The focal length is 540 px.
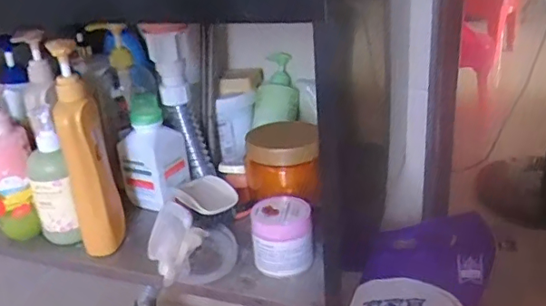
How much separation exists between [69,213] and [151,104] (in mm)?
188

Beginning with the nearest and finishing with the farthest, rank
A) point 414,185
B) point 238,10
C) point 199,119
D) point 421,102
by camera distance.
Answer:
point 238,10 < point 199,119 < point 421,102 < point 414,185

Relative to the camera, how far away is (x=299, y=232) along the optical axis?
605 millimetres

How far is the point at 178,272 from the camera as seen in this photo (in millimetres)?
623

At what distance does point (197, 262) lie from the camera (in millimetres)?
645

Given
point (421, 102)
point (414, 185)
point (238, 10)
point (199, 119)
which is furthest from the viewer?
point (414, 185)

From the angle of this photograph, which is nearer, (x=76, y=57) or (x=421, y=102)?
(x=76, y=57)

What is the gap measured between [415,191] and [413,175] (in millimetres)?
63

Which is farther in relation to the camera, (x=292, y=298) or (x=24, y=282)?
(x=24, y=282)

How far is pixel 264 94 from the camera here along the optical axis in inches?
36.03

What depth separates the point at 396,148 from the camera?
1.22 metres

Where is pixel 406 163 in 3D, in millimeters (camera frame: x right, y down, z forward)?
(310, 24, 1257)

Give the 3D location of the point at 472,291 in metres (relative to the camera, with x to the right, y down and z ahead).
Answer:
(0.321, 0.223, 0.870)

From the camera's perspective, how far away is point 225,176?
792 mm

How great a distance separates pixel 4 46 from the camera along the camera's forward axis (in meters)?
0.77

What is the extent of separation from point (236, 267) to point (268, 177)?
0.396ft

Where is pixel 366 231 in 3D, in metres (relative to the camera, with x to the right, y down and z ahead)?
(0.148, 0.124, 0.855)

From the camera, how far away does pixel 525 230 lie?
1.46 metres

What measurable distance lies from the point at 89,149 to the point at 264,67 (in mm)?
413

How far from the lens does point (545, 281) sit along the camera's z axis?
1534 millimetres

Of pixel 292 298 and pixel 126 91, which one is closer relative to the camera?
pixel 292 298

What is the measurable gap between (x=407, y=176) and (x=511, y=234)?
1.233 ft

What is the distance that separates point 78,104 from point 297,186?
0.28 metres
